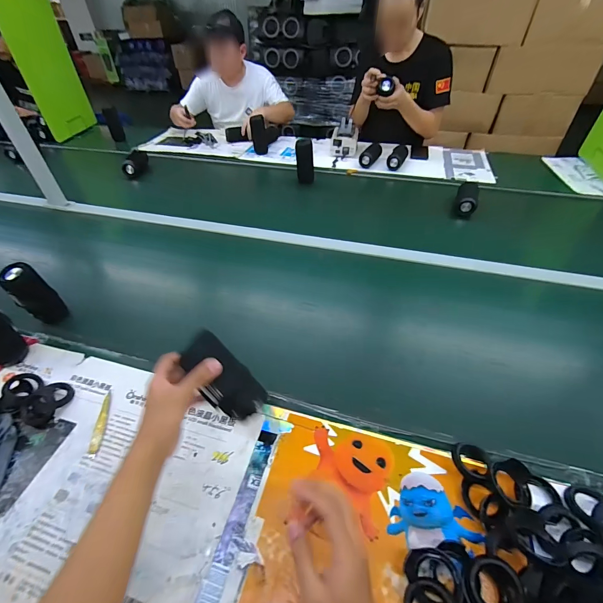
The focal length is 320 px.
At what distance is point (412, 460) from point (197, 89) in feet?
6.476

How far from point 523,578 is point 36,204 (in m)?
1.677

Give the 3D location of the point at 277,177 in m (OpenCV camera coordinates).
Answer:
(-0.116, -0.593, 1.514)

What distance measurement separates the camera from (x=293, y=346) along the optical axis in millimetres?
984

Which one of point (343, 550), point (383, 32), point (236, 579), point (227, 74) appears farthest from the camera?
point (227, 74)

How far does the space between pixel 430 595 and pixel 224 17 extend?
2085 millimetres

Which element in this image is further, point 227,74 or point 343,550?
point 227,74

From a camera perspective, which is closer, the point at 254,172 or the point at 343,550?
the point at 343,550

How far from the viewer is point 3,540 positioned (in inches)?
17.28

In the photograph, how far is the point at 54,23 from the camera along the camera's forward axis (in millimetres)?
1541

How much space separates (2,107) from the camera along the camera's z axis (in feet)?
3.111

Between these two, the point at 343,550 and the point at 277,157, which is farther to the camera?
the point at 277,157

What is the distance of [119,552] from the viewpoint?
0.346 m

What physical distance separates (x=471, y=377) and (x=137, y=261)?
127.3 centimetres

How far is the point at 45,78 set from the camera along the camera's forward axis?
5.129ft

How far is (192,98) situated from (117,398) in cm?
173.1

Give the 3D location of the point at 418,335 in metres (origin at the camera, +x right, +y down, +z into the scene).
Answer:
(0.329, 0.097, 0.890)

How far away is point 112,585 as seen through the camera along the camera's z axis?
33.5 cm

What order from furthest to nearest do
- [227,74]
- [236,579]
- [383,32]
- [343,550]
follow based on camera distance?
[227,74] > [383,32] > [236,579] > [343,550]

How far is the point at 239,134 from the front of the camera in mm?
1631

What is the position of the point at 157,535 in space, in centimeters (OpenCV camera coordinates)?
(-20.3, 33.1, 43.9)

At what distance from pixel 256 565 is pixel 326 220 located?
1443 millimetres

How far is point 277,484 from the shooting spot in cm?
47.9
